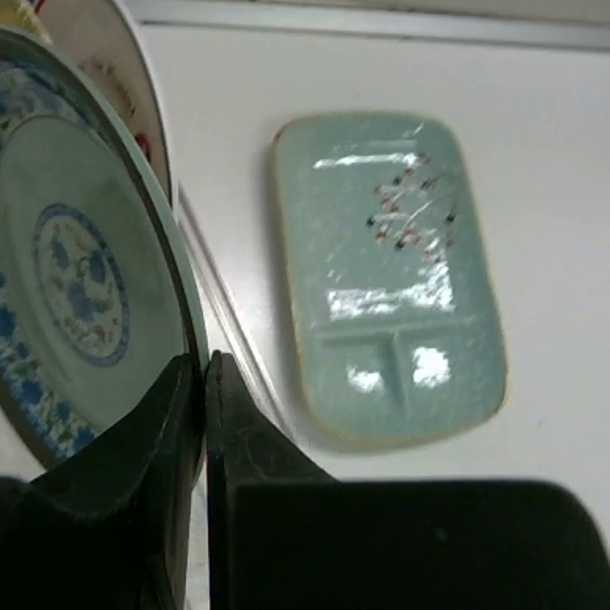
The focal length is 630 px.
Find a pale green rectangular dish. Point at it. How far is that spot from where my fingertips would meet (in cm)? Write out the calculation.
Where the fingertips would meet: pixel (203, 370), depth ~ 14.9 cm
Pale green rectangular dish: pixel (388, 278), depth ~ 40.4 cm
Forward = object depth - fingertip depth = 40.4 - 14.9 = 25.5 cm
Right of the fingertips ~ 11.1 cm
Down from the fingertips ~ -2.7 cm
Distance = sqrt(forward**2 + right**2 + down**2) = sqrt(25.5**2 + 11.1**2 + (-2.7)**2) = 27.9 cm
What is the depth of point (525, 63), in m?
0.48
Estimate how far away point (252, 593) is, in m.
0.03
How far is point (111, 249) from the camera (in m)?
0.18
